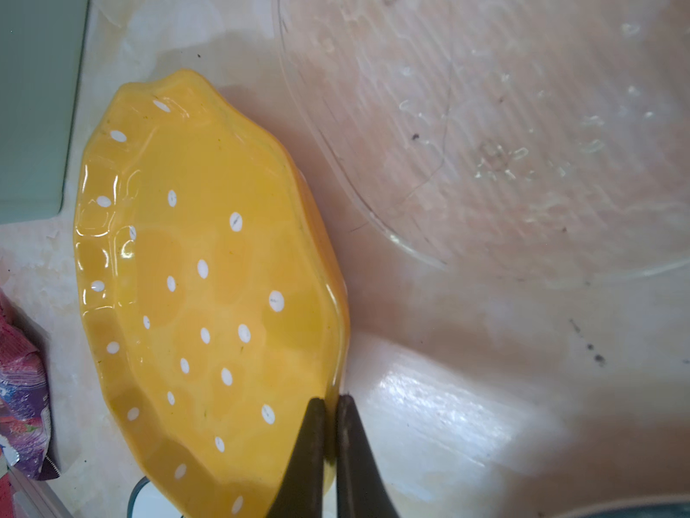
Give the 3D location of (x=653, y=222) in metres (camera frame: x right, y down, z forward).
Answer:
(0.081, -0.009, 0.080)

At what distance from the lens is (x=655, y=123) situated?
7.6 centimetres

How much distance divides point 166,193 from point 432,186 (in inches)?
5.18

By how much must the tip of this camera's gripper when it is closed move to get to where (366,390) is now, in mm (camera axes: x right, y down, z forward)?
(15, 6, 31)

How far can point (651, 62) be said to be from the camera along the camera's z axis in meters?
0.075

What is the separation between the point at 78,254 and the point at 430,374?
211 mm

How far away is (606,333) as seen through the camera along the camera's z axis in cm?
8.9

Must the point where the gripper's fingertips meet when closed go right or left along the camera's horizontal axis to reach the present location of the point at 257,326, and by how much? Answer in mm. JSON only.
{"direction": "left", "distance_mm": 34}

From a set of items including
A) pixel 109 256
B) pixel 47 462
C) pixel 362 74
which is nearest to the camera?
pixel 362 74

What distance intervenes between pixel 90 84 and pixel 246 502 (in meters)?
0.251

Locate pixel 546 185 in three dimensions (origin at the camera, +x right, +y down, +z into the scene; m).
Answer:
(0.059, -0.021, 0.088)

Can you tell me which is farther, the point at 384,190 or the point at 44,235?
the point at 44,235

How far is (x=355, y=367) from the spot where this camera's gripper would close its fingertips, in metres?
0.033

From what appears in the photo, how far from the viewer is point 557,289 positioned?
0.092 meters

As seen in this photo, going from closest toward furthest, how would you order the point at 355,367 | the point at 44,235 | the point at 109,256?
the point at 355,367 → the point at 109,256 → the point at 44,235

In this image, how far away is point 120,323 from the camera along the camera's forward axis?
7.29 inches

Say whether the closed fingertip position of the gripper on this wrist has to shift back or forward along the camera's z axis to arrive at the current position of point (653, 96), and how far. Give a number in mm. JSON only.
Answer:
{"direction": "back", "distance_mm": 21}

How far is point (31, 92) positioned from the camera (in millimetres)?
162

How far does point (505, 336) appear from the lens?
100 millimetres

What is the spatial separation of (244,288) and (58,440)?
356 millimetres

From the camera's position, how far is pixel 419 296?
0.110m

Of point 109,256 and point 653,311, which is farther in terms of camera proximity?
point 109,256

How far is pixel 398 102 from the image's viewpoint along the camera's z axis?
101 mm

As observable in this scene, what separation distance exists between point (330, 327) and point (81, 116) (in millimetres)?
224

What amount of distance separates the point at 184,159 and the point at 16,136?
13.6cm

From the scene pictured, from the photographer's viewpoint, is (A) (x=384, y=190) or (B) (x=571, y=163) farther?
(A) (x=384, y=190)

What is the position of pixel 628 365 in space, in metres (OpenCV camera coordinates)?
(0.081, 0.028, 0.088)
